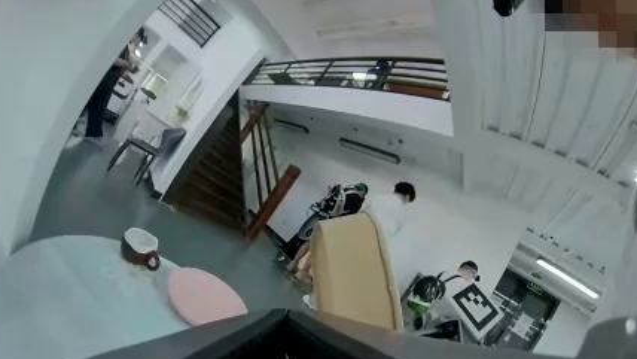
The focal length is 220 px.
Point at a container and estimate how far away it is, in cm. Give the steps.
Location: (354, 265)
Opposite edges: (313, 286), (390, 268)
Size in pixels = √((390 - 313)² + (286 - 268)²) = 79 px
Real size ≈ 6.0 cm
Depth = focal length · real size / size in pixels = 220 · 6.0 / 79 = 16.7 cm
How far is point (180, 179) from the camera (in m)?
2.368
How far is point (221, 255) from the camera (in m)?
2.309
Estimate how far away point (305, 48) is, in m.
5.685
